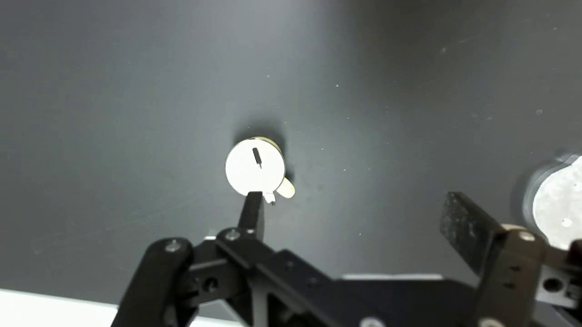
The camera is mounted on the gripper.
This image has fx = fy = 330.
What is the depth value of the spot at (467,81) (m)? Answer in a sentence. The spot at (467,81) sits about 0.586 m away.
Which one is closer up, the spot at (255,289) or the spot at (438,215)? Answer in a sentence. That would be the spot at (255,289).
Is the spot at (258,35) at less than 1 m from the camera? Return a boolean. True
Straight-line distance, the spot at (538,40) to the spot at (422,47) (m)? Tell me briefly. Just about 0.201 m.
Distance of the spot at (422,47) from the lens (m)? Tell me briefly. 0.572 m, roughly.
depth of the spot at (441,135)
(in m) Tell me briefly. Roughly 0.603 m from the viewpoint.
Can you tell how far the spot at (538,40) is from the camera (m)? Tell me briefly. 0.576 m.
